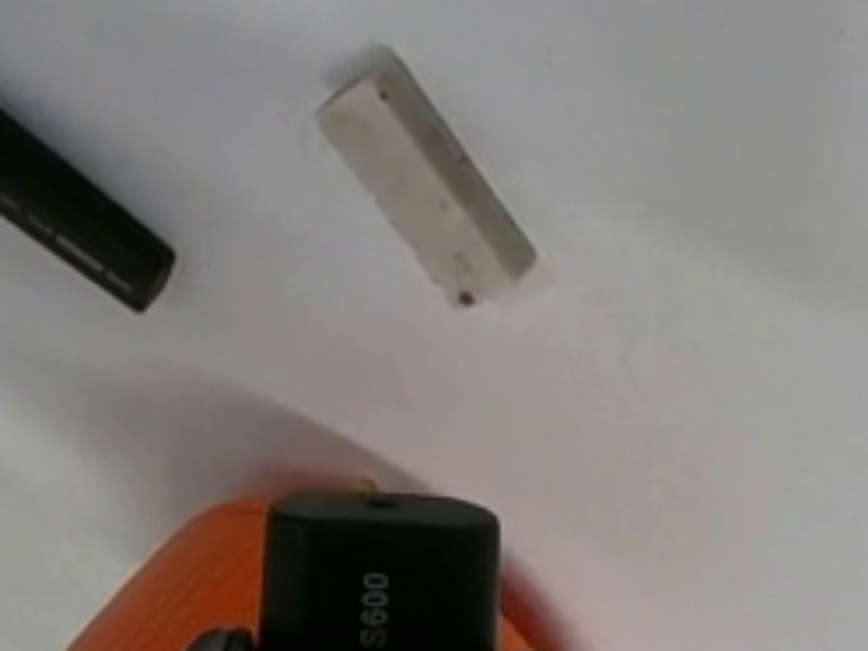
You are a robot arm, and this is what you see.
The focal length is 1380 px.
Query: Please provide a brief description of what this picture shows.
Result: The picture shows a pale block and part of a black cylindrical object on a white surface, with a black item and an orange part visible at the bottom edge.
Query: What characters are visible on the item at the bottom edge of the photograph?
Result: The characters S600
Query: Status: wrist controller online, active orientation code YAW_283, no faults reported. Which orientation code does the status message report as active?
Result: The active orientation code is YAW_283.
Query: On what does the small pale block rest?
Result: The small pale block rests on a white surface.
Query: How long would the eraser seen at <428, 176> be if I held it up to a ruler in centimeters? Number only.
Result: 5.6
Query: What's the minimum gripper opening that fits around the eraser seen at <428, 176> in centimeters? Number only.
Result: 2.3
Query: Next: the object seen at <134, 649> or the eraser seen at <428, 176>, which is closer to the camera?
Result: eraser
